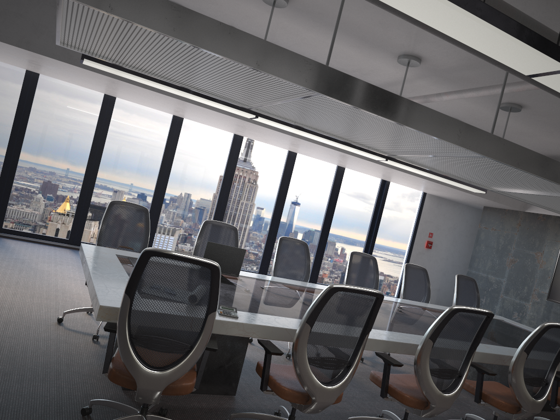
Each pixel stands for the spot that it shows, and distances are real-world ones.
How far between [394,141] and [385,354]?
1.93m

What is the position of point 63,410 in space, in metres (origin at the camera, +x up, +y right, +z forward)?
(-1.20, -1.29, 2.90)

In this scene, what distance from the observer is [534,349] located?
3.69m

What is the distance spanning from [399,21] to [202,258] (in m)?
3.11

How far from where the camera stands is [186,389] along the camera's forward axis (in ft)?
8.47

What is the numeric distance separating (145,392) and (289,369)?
110cm

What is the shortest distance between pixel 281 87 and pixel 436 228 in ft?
28.0

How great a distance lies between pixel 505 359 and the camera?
3999 millimetres

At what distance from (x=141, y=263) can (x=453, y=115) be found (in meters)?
5.79

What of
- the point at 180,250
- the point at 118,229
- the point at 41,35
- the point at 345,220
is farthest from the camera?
the point at 345,220

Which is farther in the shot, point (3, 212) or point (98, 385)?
point (3, 212)

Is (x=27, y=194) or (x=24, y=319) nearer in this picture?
(x=24, y=319)

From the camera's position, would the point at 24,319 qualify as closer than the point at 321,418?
No

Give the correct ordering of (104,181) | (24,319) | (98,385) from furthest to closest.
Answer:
(104,181) > (24,319) > (98,385)

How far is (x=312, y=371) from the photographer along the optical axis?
113 inches

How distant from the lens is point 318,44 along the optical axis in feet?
17.7

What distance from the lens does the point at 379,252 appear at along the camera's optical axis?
10506 millimetres

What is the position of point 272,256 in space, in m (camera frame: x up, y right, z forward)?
(-0.90, -0.14, 9.49)

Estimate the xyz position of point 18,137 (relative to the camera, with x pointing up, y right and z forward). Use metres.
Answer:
(1.11, -4.00, 7.41)

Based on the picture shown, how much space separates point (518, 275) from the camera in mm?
9332

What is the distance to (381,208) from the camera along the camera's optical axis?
10375 millimetres

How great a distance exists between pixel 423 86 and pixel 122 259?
4.12 metres

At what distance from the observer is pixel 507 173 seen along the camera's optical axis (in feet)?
15.1
